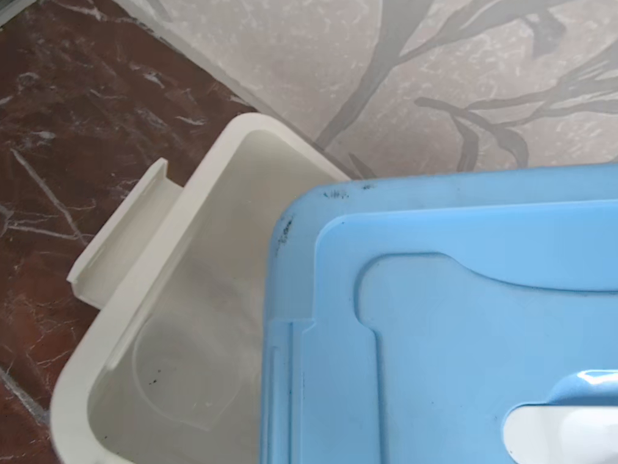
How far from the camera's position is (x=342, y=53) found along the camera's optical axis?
0.528 metres

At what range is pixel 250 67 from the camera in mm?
571

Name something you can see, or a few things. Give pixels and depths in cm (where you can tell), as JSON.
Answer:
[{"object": "clear beaker", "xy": [183, 372]}, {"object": "lid", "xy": [612, 287], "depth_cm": 16.7}]

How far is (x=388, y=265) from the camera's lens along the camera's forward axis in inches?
6.97

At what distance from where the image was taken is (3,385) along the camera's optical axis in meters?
0.291

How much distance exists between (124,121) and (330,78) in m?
0.260

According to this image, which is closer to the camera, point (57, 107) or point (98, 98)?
point (57, 107)

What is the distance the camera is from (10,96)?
1.273 feet

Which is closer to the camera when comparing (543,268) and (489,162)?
(543,268)

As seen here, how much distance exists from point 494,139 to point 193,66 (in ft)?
1.310

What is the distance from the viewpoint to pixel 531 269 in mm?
172

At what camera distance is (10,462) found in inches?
10.75

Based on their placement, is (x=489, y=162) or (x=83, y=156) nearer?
(x=83, y=156)

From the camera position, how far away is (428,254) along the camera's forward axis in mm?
177

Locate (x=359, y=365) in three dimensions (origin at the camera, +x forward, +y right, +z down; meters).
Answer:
(0.164, 0.020, 0.052)

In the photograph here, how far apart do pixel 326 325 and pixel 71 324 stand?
26.1cm

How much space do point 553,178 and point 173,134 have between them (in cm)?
39.6

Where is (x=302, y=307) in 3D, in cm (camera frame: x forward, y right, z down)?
(17.3, -0.3, 3.0)
